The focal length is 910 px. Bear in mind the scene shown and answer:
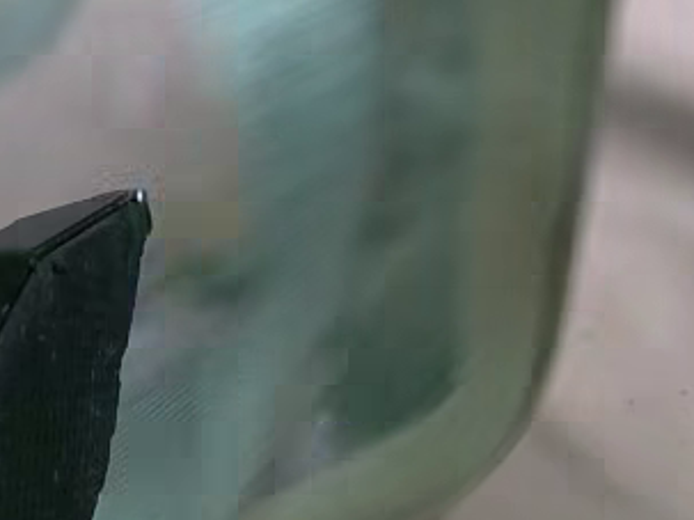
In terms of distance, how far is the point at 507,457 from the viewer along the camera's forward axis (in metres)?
0.214

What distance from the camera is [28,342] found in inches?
2.91

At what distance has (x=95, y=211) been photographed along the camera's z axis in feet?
0.305

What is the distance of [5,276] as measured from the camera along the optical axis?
76 millimetres

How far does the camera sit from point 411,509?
7.56 inches

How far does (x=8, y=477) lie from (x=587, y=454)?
0.171 metres

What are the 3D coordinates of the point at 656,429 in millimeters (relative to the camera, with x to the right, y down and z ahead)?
(76, 42, 225)

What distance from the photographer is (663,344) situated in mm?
245

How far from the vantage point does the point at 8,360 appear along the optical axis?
0.070 metres

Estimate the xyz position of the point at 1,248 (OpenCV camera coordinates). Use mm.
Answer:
(-31, -1, 81)

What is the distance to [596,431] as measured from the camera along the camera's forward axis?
0.222 meters

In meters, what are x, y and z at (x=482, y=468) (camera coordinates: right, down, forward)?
(0.029, 0.044, 0.198)

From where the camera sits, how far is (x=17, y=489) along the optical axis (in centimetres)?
7.1
